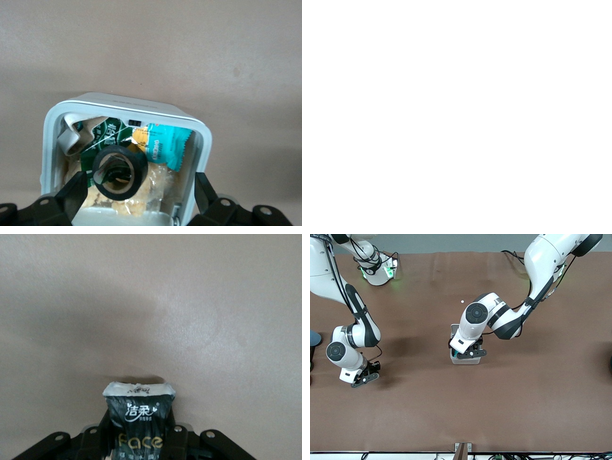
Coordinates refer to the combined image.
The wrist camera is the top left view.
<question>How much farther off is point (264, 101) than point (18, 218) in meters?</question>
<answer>Just about 0.20 m.</answer>
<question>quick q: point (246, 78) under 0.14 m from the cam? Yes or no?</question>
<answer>no</answer>
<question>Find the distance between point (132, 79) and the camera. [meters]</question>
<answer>Close to 0.27 m.</answer>
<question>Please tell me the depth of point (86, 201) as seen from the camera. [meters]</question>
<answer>Estimated at 0.19 m.</answer>
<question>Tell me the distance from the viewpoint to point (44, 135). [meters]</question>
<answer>About 0.15 m.</answer>
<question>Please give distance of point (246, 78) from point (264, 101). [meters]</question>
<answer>I'd say 0.05 m.</answer>
